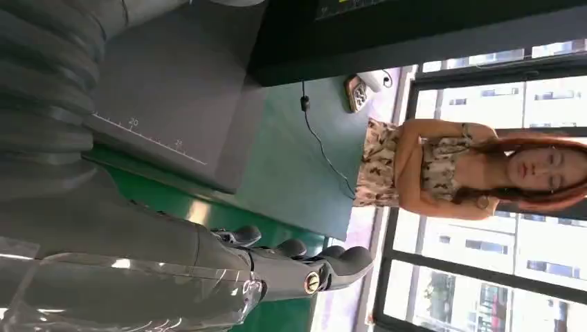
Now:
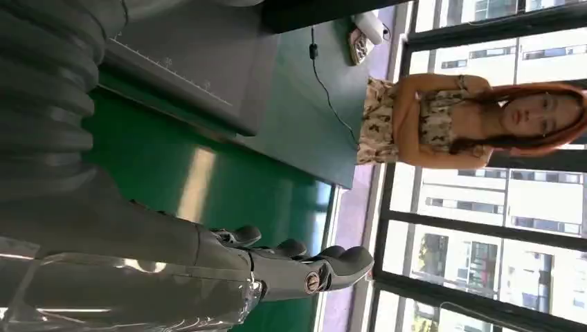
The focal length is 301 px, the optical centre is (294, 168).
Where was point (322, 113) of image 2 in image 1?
[314, 162]
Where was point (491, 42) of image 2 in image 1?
[498, 84]
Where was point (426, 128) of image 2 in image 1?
[428, 174]
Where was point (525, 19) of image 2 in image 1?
[532, 65]
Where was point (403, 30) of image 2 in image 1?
[410, 70]
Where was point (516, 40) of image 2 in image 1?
[524, 84]
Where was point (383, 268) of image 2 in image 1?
[384, 311]
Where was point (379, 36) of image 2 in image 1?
[379, 84]
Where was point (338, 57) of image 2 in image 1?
[336, 104]
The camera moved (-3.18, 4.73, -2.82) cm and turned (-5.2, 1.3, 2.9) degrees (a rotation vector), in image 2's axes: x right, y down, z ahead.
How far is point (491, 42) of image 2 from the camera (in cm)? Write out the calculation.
Match in image 1: (498, 84)
Lens distortion: small
Without the rotation = (498, 84) rotated by (5.2, -1.3, -2.9) degrees = (489, 45)
Parallax in y = 45 - 42 = 3 px, too small to triangulate
Depth by eye: about 287.5 cm
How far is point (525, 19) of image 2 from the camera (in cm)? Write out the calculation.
Match in image 1: (532, 65)
Lens distortion: small
Without the rotation = (532, 65) rotated by (5.2, -1.3, -2.9) degrees = (523, 23)
Parallax in y = 23 - 19 = 4 px, too small to triangulate
Depth by eye: about 261.9 cm
